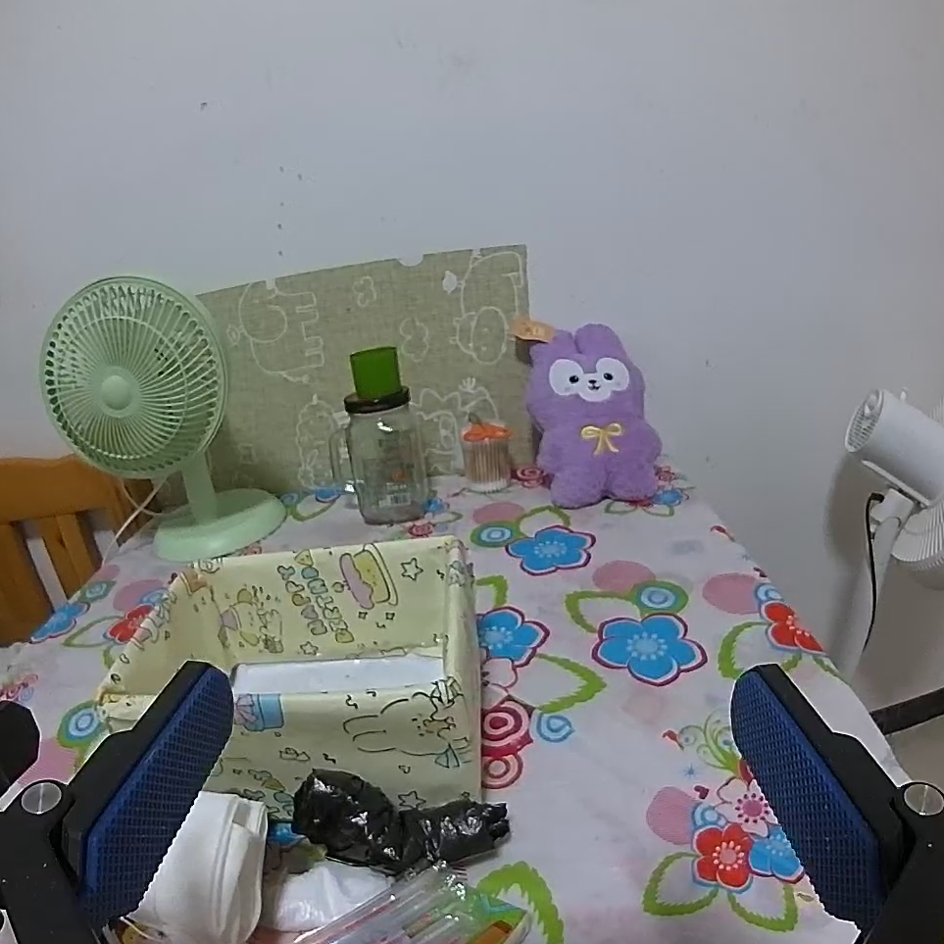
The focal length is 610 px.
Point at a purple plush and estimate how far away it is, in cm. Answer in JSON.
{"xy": [585, 388], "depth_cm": 65.3}
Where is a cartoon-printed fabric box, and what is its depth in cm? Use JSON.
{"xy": [346, 649], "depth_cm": 40.9}
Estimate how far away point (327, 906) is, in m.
0.223
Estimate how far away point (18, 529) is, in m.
0.792
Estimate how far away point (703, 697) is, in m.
0.355
